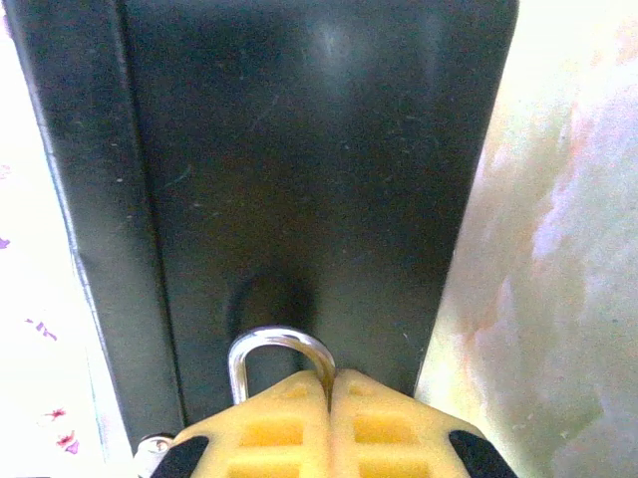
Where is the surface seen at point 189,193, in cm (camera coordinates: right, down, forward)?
(-2.6, -0.9, 7.7)

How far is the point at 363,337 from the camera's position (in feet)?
0.343

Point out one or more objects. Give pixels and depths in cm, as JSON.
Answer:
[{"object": "painted tin box", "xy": [299, 149], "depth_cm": 7.6}, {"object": "thin silver shackle", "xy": [279, 343], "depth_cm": 9.4}]

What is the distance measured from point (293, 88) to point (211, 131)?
0.017m

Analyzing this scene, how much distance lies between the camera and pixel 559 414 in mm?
71

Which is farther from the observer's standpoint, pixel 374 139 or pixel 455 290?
pixel 455 290

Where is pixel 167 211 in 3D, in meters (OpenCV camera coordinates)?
(-0.031, -0.006, 0.078)

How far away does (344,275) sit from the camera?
0.306 feet

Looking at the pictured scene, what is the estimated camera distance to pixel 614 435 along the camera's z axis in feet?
0.201

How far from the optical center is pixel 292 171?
0.257ft

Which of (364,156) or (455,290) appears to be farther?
(455,290)

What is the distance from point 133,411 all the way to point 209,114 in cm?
8.4

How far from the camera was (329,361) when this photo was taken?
9.1 centimetres

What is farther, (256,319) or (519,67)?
(256,319)

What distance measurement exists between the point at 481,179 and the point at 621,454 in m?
0.055

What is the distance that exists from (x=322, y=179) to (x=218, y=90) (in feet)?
0.085

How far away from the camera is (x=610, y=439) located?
0.062 m

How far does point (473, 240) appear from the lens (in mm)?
91
